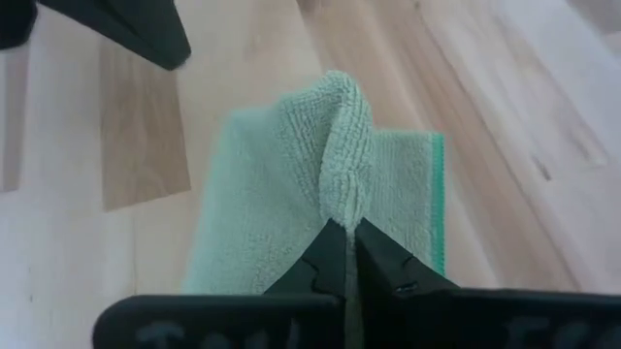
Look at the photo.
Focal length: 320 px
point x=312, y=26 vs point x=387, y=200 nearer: point x=387, y=200
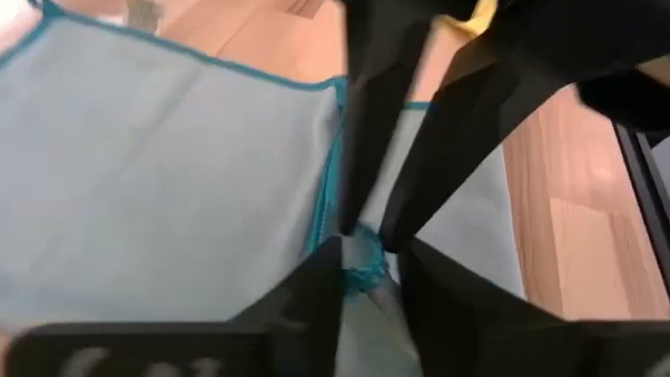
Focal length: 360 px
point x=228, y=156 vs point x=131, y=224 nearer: point x=131, y=224
